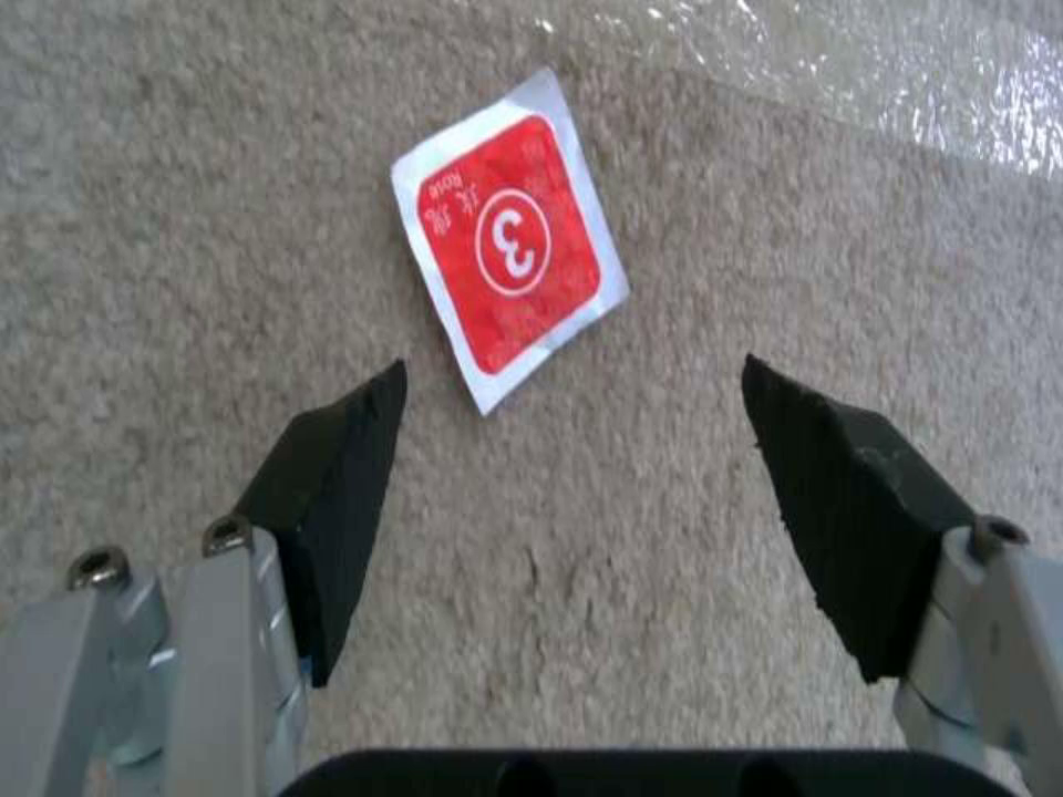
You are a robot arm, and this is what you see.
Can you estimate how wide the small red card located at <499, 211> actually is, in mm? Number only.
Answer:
44
